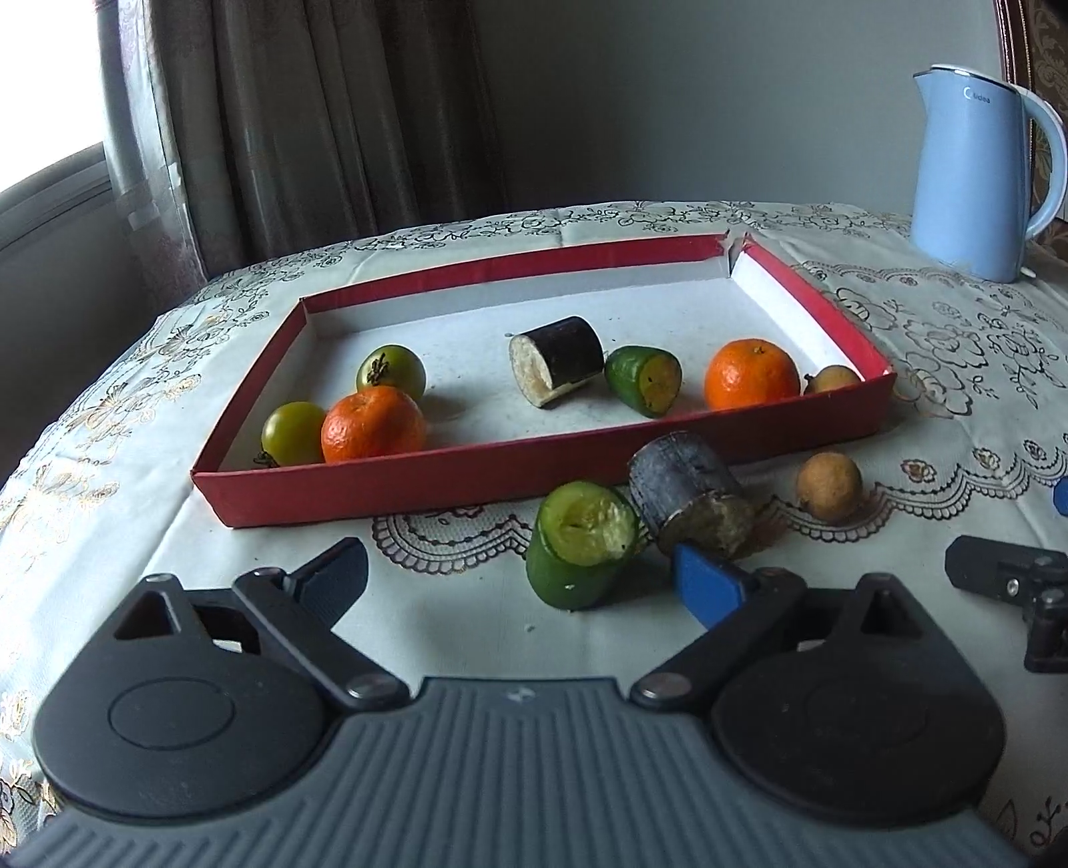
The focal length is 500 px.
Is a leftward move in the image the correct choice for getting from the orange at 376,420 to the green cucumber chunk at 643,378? no
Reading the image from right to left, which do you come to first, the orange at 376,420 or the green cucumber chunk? the green cucumber chunk
